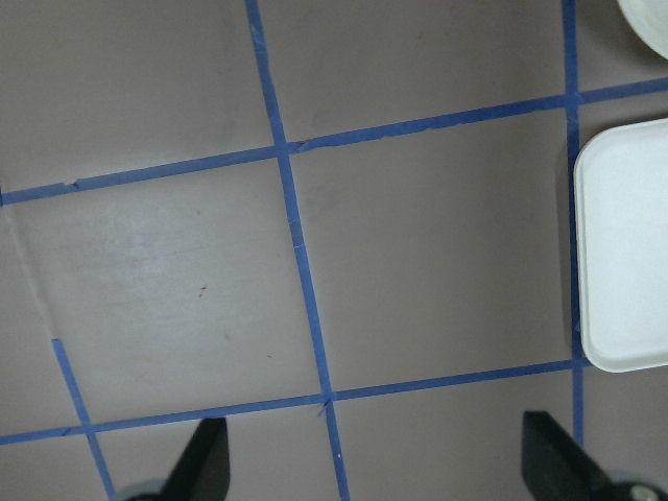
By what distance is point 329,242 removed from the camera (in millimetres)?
427

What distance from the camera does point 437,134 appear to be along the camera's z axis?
39.8 centimetres

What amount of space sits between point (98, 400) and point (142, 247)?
17.0 centimetres

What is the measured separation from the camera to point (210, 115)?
1.306 ft

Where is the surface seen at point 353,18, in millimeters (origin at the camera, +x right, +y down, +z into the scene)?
(13, -179, 375)

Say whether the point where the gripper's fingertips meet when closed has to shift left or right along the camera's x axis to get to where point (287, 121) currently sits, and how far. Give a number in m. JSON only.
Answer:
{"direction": "left", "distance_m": 0.052}

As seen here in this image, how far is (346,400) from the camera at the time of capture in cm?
47.3

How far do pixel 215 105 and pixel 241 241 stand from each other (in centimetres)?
11.6

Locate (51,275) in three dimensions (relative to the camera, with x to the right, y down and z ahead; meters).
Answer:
(-0.259, 0.022, 0.441)

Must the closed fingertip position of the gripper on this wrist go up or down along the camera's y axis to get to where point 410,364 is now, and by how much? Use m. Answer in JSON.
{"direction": "down", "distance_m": 0.051}

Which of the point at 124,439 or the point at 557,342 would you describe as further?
the point at 124,439

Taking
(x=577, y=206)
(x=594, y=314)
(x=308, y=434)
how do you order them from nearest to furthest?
(x=577, y=206) < (x=594, y=314) < (x=308, y=434)

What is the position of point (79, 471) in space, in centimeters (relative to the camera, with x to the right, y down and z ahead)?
(-26.8, 23.1, 50.6)

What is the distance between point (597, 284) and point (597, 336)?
0.051 m

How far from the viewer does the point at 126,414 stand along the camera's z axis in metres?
0.483

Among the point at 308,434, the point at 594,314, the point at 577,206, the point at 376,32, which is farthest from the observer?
the point at 308,434

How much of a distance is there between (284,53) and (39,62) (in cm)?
19.9

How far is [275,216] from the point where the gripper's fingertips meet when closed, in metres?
0.283

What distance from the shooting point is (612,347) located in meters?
0.447

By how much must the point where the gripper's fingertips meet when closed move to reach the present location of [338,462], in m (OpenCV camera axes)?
(-0.009, 0.159, 0.335)

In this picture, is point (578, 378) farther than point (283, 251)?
Yes

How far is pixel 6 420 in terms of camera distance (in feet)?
1.604

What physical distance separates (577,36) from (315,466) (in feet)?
1.495

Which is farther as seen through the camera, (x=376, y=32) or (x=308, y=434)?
(x=308, y=434)

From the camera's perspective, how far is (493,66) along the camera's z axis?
382 mm

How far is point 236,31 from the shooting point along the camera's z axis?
1.245 feet

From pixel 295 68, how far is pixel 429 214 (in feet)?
0.535
